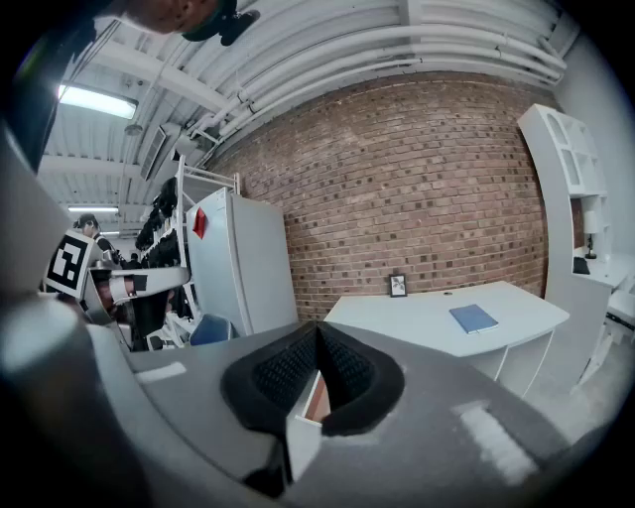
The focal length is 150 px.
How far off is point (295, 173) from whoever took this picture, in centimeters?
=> Looks like 115.9 cm.
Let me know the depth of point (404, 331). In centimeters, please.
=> Depth: 53.0 cm.
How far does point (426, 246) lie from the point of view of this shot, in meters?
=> That's 0.849 m.
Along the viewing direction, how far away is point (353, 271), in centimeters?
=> Depth: 104.4 cm.
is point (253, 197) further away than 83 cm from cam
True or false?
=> true
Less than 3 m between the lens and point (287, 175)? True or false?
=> true
